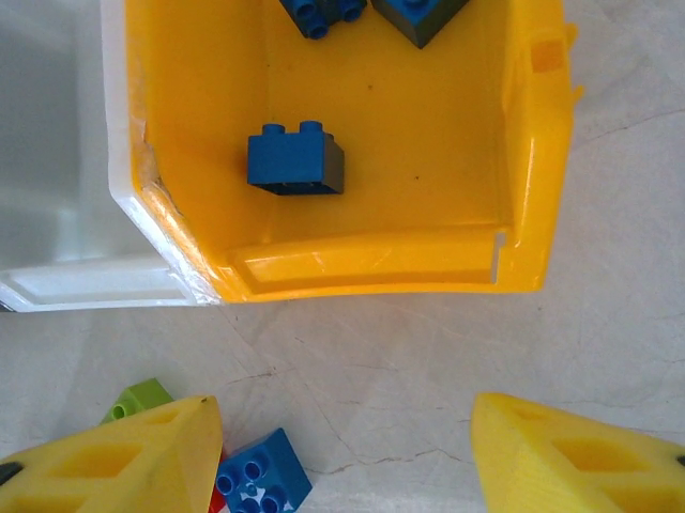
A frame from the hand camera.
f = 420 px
### To bring the orange-yellow container seen at <451, 128> to the middle of the view, should the viewport pan right or left?
Right

### Suppose the blue brick seen at <420, 20> gets towed away from the green brick seen at <148, 394>. Which side of the blue brick seen at <420, 20> is at the back, right or left?
Left

### If the photo were cut vertically halfway between the green brick seen at <148, 394> and the blue lego seen at <262, 478>, would the green brick seen at <148, 394> be on the right or left piece?
Left

